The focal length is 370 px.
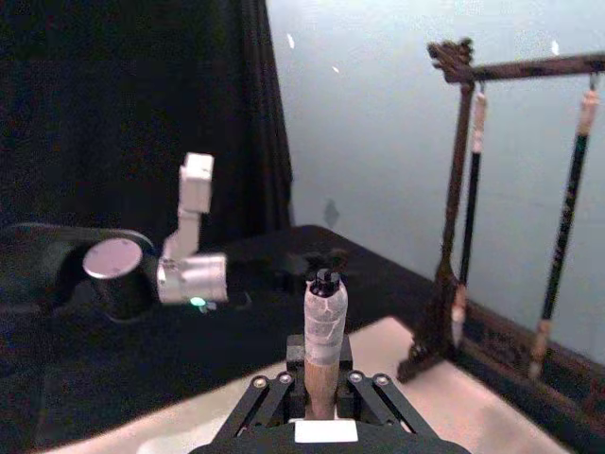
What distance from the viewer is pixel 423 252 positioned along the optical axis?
2.219 ft

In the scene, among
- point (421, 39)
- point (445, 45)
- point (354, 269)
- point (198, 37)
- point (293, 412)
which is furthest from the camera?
point (198, 37)

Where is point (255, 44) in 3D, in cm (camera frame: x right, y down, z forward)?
(-11.4, -46.8, 94.9)

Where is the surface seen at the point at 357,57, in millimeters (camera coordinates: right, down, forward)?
(110, -326, 708)

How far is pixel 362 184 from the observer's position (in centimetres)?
79.1

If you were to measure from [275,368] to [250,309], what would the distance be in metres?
0.15

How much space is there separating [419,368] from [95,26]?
0.87 metres

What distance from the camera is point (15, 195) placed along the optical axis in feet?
2.42

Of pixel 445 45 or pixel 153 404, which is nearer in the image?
pixel 445 45

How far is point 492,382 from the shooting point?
0.43 metres

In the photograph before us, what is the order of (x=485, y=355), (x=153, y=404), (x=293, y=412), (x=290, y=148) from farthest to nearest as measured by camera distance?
(x=290, y=148) > (x=153, y=404) > (x=485, y=355) > (x=293, y=412)

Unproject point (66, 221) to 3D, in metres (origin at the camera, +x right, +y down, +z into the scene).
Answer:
(-0.506, -0.012, 0.800)

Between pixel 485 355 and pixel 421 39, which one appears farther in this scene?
pixel 421 39

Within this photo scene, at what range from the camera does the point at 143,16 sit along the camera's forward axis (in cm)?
80.6

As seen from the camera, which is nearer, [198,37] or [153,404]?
[153,404]

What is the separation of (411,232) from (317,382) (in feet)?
1.95

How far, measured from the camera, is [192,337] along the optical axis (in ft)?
1.84

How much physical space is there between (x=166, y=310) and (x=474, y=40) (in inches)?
24.62

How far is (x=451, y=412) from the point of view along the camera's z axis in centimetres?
39.6

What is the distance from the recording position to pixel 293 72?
920mm

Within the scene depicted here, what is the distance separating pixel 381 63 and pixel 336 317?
642 millimetres

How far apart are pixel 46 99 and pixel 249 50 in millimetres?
475

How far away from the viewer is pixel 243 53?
37.50 inches
